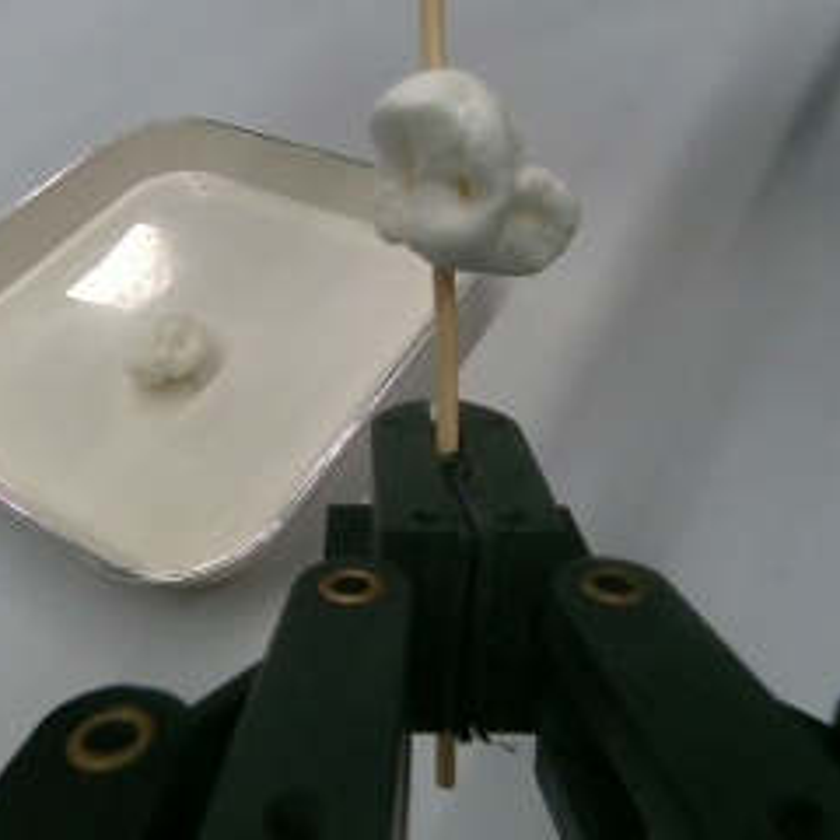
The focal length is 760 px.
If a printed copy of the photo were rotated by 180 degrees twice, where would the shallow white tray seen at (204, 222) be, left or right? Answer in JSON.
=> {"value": "left"}
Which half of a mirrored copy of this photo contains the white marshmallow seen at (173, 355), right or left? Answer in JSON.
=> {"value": "right"}
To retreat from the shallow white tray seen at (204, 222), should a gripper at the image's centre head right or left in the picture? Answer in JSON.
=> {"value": "right"}
